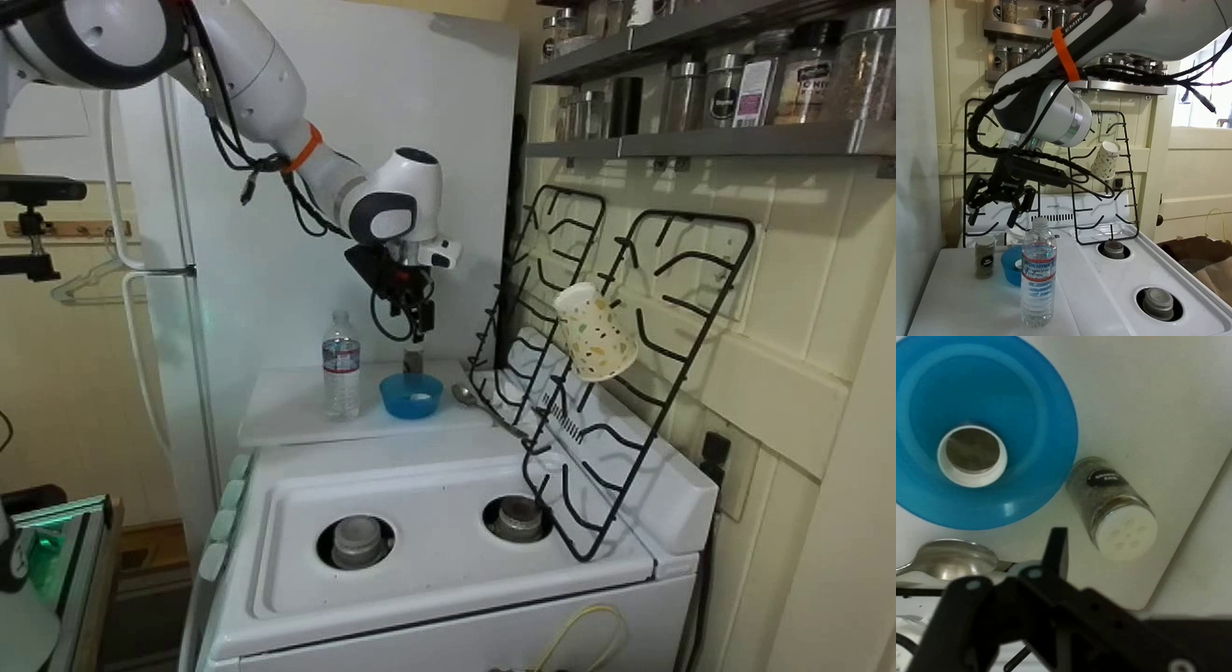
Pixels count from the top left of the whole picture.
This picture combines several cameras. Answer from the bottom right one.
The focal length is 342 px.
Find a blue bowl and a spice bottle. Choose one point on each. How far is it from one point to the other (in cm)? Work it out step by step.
Blue bowl: pixel (989, 397), depth: about 23.2 cm
Spice bottle: pixel (1101, 493), depth: about 22.2 cm
Offset in the image plane: about 10.0 cm
Depth offset = 23.2 - 22.2 = 1.0 cm
Total distance = sqrt(offset in the image plane^2 + depth offset^2) = sqrt(10.0^2 + 1.0^2) = 10.0 cm
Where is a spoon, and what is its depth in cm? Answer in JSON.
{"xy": [953, 559], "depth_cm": 26.0}
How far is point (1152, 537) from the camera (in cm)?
21.7
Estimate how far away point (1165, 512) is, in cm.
32.5
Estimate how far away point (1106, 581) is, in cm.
34.7
